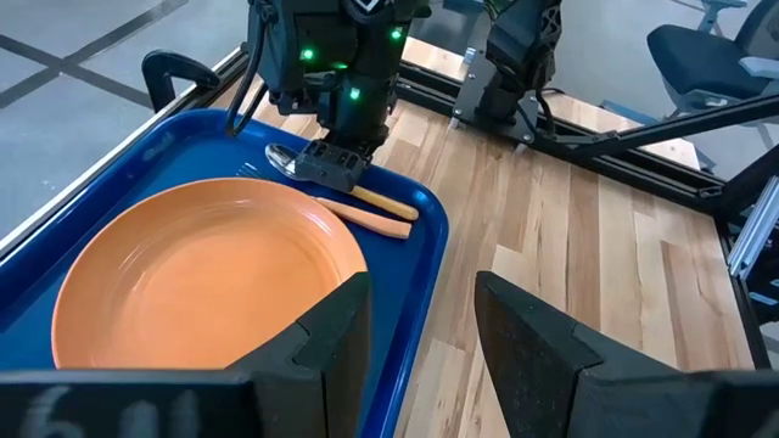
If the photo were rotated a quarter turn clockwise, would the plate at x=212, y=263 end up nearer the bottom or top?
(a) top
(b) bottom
a
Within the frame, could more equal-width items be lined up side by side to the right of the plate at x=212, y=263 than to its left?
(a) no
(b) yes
b
